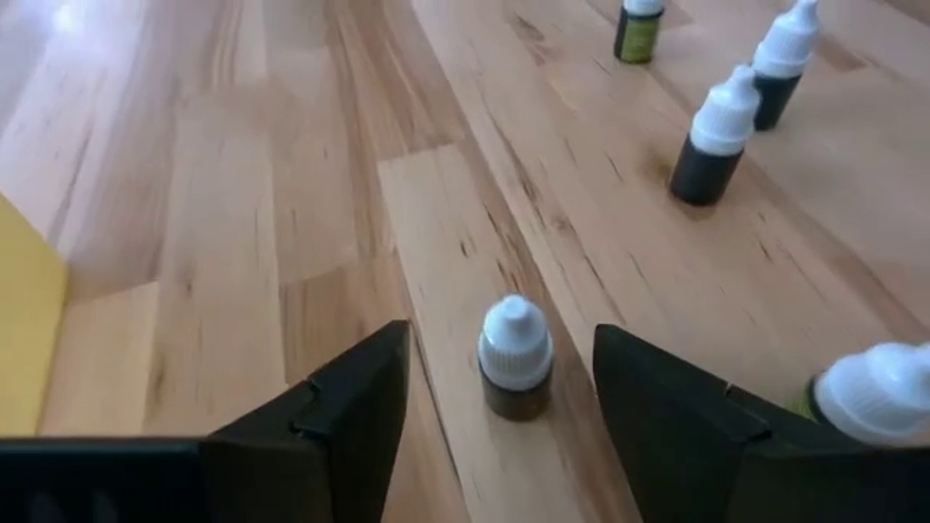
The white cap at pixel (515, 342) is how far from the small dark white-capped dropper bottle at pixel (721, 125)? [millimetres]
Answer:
101 mm
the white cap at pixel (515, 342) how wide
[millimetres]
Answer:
16 mm
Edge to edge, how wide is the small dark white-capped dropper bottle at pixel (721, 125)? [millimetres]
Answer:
17 mm
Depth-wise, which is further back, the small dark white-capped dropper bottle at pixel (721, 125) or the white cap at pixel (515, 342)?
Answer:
the small dark white-capped dropper bottle
